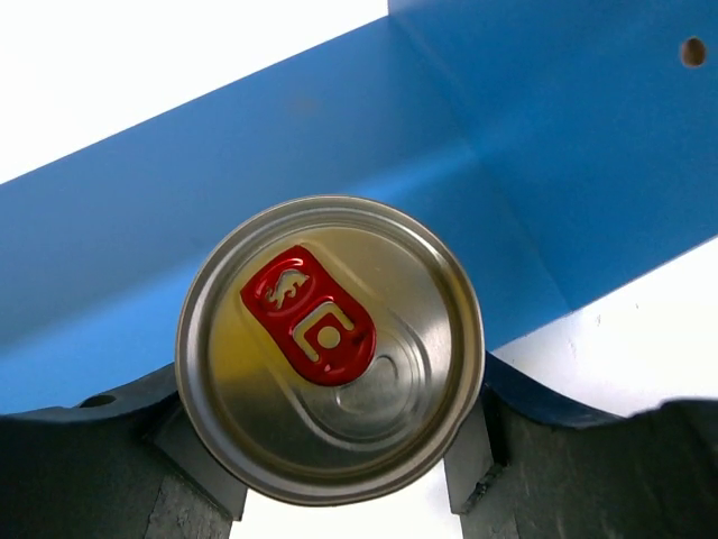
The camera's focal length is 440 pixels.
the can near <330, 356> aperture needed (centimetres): 5
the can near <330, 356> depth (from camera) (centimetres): 7
